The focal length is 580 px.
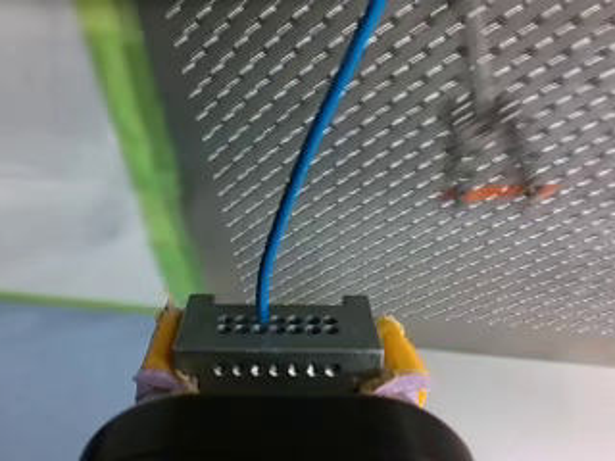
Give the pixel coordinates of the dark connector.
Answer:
(279, 327)

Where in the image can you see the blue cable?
(308,156)

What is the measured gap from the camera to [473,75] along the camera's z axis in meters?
0.370

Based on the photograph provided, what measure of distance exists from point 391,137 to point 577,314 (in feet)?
0.873

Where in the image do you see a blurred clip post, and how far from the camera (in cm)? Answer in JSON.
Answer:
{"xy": [479, 106], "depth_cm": 38.6}

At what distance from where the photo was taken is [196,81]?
39.6 cm

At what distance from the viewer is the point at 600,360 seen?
59.2cm

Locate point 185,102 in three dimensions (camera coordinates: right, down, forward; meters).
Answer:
(-0.087, -0.091, 0.412)

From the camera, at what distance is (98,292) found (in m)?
0.640

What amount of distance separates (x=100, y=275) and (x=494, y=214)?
40.0 centimetres

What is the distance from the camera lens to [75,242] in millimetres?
569

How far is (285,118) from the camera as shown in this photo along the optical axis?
412mm

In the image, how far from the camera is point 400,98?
389 millimetres

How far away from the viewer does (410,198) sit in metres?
0.458

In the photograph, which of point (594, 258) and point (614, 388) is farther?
point (614, 388)

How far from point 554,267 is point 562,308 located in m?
0.061

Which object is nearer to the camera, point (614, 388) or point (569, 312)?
point (569, 312)

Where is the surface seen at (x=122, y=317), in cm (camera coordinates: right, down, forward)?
(-25.3, 11.9, 77.5)

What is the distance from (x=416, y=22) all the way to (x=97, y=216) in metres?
0.335

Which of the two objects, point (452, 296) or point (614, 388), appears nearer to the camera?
point (452, 296)
